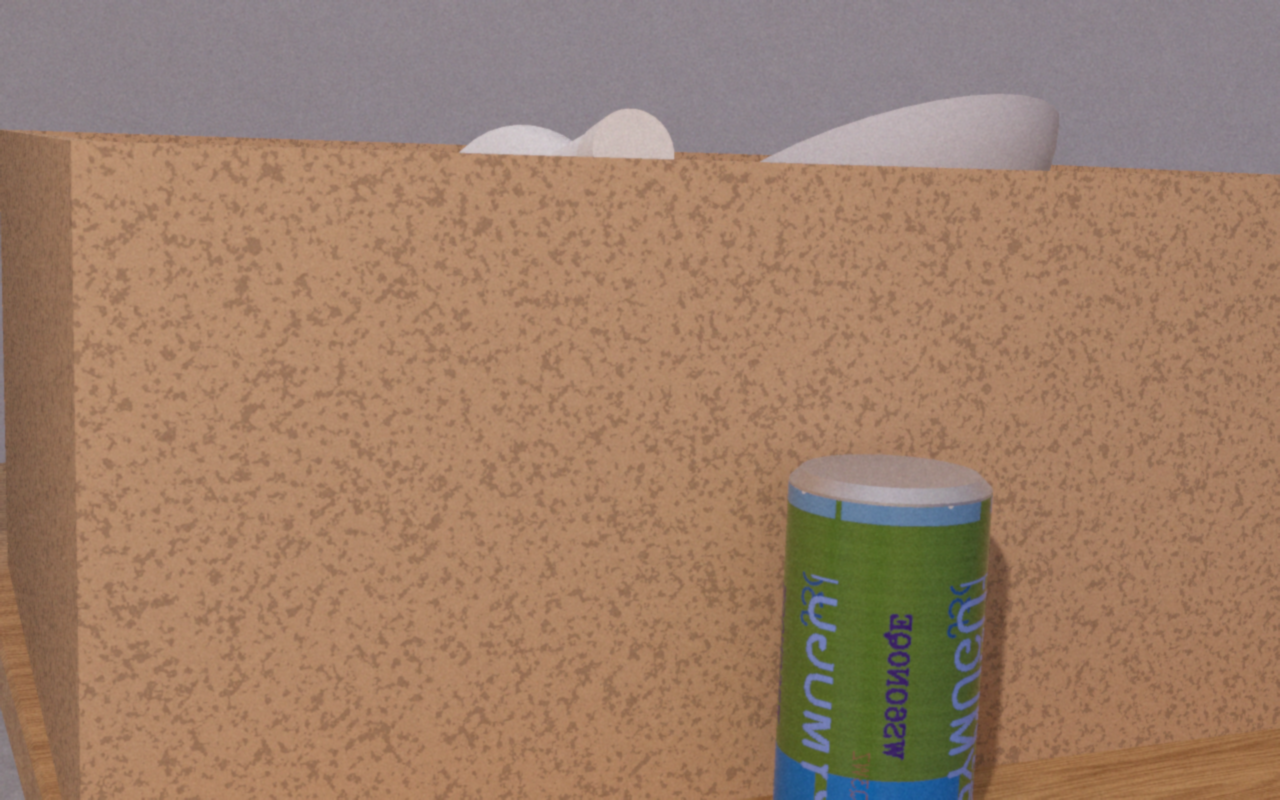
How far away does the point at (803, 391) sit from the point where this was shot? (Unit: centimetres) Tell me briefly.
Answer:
The depth is 58.0 centimeters.
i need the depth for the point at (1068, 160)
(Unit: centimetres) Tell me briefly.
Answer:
I'd estimate 314.3 centimeters.
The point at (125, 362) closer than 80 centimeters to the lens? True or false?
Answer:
True.
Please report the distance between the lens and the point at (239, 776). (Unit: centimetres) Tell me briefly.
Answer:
Around 52.3 centimeters.
